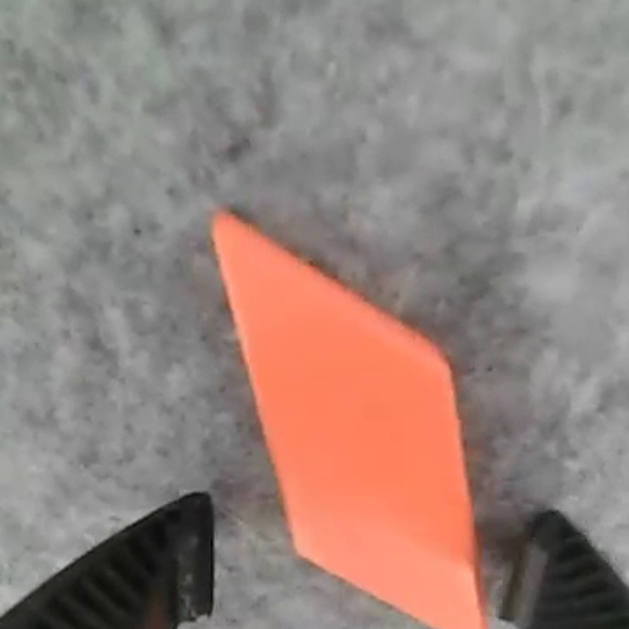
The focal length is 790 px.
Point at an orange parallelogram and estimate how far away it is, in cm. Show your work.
Pixel: (355, 427)
Edge pixels: (270, 455), (455, 405)
Span in pixels = √((455 - 270)² + (455 - 405)²) = 192 px
Real span ≈ 2.6 cm
Distance from the camera = focal length · real span / span in pixels = 790 · 2.6 / 192 = 10.7 cm
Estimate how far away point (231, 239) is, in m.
0.101
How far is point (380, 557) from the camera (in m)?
0.116
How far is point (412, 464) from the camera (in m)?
0.109
